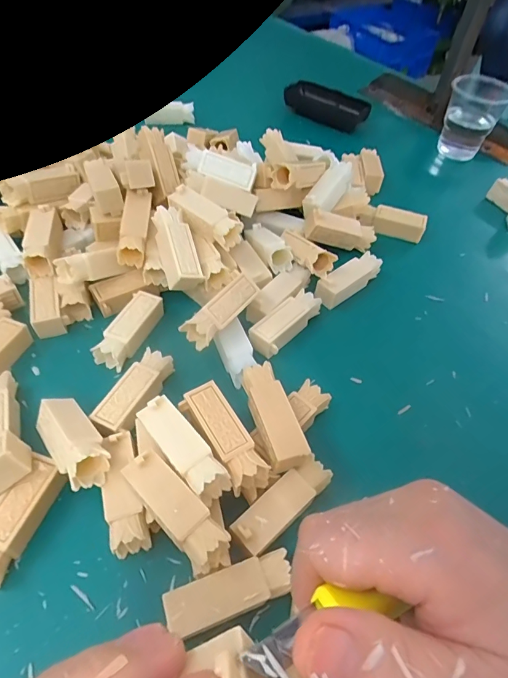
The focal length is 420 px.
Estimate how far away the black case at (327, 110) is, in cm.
55.8
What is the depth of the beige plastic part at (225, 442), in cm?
23.5
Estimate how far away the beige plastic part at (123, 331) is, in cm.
30.3
